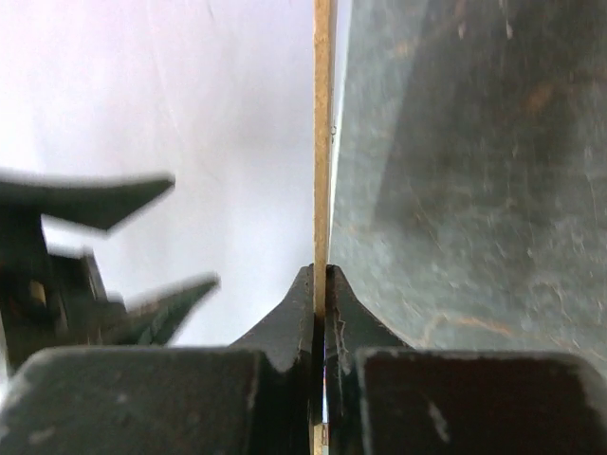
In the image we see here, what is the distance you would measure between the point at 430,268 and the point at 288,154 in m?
0.291

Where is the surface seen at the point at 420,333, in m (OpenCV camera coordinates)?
(0.114, 0.103, 0.392)

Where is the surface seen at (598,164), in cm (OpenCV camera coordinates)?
(17.4, -3.7, 23.1)

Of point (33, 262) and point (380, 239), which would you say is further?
point (380, 239)

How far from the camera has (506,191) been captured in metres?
0.291

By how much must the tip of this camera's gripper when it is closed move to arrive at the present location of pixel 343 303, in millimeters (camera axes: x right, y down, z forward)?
(4, 2, -46)

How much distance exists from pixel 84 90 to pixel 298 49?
0.855 feet

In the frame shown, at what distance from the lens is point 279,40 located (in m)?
0.527

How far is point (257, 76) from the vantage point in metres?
0.532

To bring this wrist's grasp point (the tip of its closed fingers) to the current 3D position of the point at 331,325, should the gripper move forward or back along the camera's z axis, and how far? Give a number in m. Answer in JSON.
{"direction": "back", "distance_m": 0.058}

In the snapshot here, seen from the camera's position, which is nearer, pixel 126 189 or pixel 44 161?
pixel 126 189

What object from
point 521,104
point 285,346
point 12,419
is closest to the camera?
point 12,419

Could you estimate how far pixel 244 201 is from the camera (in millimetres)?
583

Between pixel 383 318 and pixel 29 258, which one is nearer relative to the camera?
pixel 29 258

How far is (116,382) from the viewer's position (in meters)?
0.033

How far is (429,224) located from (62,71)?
415 millimetres

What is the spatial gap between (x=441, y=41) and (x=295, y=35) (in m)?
0.248

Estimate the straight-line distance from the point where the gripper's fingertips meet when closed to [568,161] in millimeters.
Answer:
197

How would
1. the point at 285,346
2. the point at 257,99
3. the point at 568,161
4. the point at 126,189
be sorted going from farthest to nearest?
the point at 257,99, the point at 126,189, the point at 568,161, the point at 285,346

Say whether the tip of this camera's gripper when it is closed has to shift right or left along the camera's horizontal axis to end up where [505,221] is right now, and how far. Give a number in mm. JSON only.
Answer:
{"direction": "right", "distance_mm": 142}

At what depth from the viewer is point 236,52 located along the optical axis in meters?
0.512

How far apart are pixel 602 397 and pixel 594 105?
10.36 inches

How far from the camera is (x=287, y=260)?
64.5cm

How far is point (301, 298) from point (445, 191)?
27.5 centimetres

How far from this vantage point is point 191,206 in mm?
555

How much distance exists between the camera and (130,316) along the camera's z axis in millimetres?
251

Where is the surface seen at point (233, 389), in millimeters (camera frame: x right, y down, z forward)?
(-5, 13, 32)
